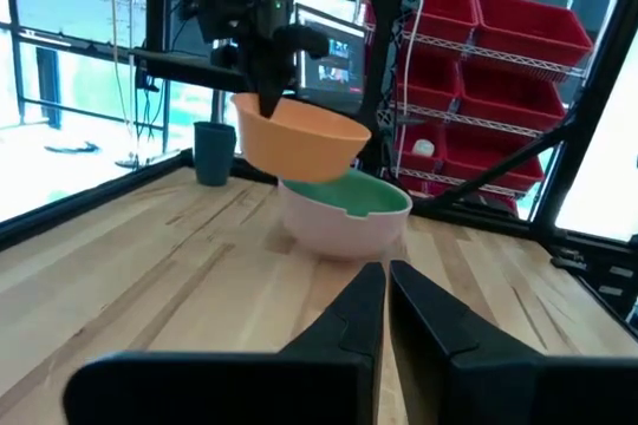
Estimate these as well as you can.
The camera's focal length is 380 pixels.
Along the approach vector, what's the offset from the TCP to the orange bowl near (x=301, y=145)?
The orange bowl near (x=301, y=145): 31.2 cm.
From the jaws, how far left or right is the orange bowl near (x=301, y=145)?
Roughly 5.6 cm to the left.
